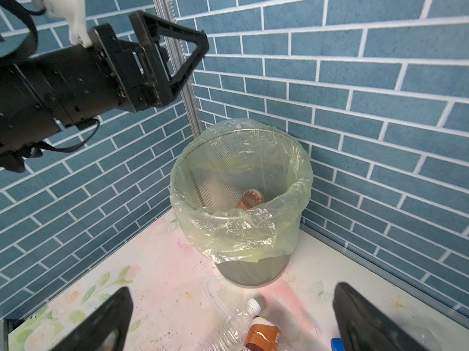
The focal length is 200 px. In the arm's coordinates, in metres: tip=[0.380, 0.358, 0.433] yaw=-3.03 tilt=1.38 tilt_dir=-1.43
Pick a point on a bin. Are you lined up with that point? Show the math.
Bin: at (233, 236)
Spot straight below the gripper: below the image
Offset right in the image: about -0.013 m
Offset up in the image: about 0.138 m
Image right, in the arm's axes = (cos(yaw), sin(yaw)) = (cos(-3.03), sin(-3.03)) = (-0.994, -0.111)
Image up, in the arm's axes = (-sin(yaw), cos(yaw)) = (0.111, -0.994)
Move = offset right * image right + offset up * image up = -0.013 * (-0.994, -0.111) + 0.138 * (0.111, -0.994) = (0.028, -0.136) m
Goal = tip + move = (0.380, 0.358) + (0.028, -0.136) = (0.408, 0.222) m
Length of the move = sqrt(0.028^2 + (-0.136)^2) = 0.139 m
Lined up (within 0.02 m)? 0.139 >= 0.02, so no
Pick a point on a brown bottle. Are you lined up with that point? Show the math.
Brown bottle: at (250, 198)
Spot straight below the gripper: below the image
Offset right in the image: about 0.021 m
Offset up in the image: about 0.350 m
Image right, in the arm's axes = (cos(yaw), sin(yaw)) = (cos(-3.03), sin(-3.03)) = (-0.994, -0.111)
Image up, in the arm's axes = (-sin(yaw), cos(yaw)) = (0.111, -0.994)
Move = offset right * image right + offset up * image up = 0.021 * (-0.994, -0.111) + 0.350 * (0.111, -0.994) = (0.018, -0.350) m
Goal = tip + move = (0.380, 0.358) + (0.018, -0.350) = (0.398, 0.008) m
Length of the move = sqrt(0.018^2 + (-0.350)^2) = 0.350 m
Lined up (within 0.02 m)? 0.350 >= 0.02, so no
